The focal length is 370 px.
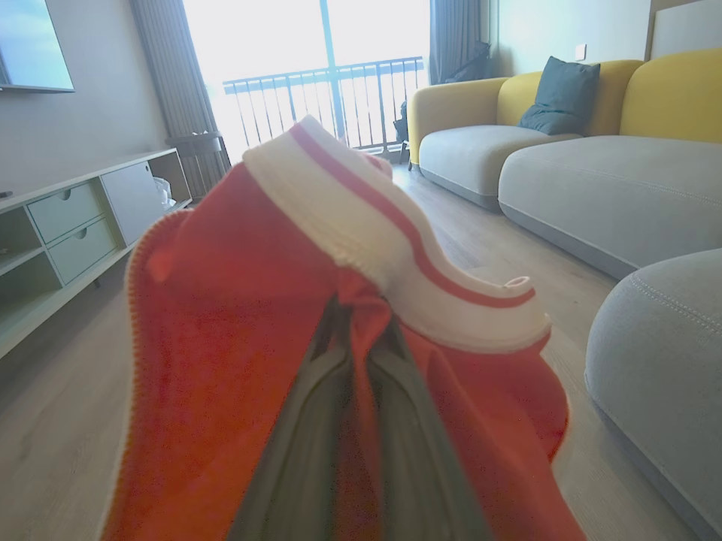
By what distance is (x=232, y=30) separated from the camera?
9.790 ft

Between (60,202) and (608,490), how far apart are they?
5.574 feet

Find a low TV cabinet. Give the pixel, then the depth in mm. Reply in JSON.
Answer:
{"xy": [2, 255], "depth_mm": 1101}

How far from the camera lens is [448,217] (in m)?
1.897

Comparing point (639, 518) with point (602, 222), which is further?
point (602, 222)

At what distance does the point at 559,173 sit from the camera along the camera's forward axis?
4.041ft

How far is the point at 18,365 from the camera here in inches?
46.64

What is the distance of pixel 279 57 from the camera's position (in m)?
3.125

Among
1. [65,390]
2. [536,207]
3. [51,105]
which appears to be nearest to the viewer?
[65,390]

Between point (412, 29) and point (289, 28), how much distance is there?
1.073 meters

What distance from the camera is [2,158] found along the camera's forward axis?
4.524 feet

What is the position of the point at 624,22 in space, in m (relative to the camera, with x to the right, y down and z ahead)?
(1.319, -1.247, 1.719)

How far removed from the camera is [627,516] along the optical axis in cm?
54.8

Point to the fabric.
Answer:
(244, 338)

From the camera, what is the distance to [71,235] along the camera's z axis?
1.292 meters

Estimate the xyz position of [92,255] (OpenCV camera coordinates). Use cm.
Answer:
(-101.9, -5.8, 139.2)

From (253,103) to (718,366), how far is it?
3543 mm

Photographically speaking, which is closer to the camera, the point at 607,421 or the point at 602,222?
the point at 607,421

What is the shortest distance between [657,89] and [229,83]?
3.062 m
